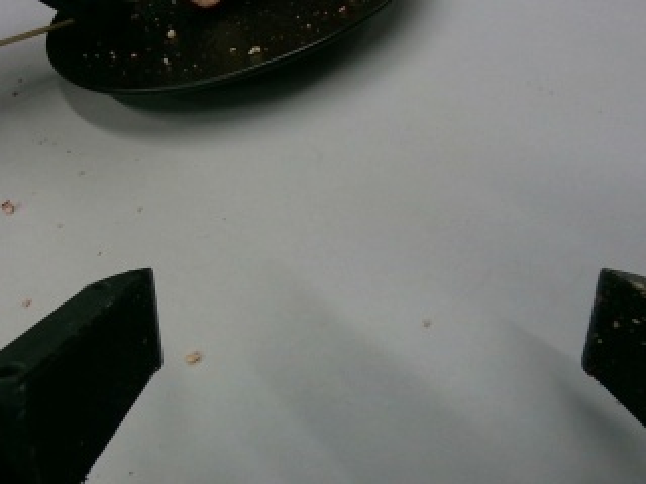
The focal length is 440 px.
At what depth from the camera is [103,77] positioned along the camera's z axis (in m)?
0.199

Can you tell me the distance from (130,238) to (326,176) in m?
0.077

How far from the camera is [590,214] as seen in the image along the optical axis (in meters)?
0.130

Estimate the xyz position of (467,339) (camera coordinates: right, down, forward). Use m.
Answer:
(0.039, 0.026, 0.116)

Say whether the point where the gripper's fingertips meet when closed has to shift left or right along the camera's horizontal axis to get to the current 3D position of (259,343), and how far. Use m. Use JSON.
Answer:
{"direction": "left", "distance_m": 0.029}

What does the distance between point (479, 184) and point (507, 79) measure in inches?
2.26

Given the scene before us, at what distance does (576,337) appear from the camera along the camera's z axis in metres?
0.110

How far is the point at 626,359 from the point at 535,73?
0.442 ft

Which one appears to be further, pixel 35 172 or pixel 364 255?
pixel 35 172

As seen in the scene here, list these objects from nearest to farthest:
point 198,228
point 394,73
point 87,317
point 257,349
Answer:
point 87,317, point 257,349, point 198,228, point 394,73

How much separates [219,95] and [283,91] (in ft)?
0.107

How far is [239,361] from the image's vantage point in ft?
0.415

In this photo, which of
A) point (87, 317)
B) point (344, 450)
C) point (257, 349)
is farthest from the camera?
point (257, 349)

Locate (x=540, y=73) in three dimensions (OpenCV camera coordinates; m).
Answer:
(0.086, -0.067, 0.171)

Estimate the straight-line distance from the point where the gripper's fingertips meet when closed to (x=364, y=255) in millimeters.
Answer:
27

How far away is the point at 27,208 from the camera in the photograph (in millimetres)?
188

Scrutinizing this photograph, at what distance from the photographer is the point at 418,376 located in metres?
0.114

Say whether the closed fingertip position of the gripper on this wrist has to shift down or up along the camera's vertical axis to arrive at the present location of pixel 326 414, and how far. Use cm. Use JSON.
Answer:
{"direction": "down", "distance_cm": 3.8}

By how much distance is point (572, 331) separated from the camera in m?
0.111

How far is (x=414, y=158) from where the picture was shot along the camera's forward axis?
15.9cm

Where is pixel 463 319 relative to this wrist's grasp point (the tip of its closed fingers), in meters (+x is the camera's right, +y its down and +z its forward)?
(0.028, 0.015, 0.008)

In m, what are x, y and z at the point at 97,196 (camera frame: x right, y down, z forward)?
(-0.093, -0.019, 0.183)

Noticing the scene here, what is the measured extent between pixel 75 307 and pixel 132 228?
0.339 feet

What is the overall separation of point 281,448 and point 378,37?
0.183 metres

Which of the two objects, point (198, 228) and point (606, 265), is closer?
point (606, 265)

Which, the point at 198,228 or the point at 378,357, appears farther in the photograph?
the point at 198,228

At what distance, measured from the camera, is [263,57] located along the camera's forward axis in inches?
7.15
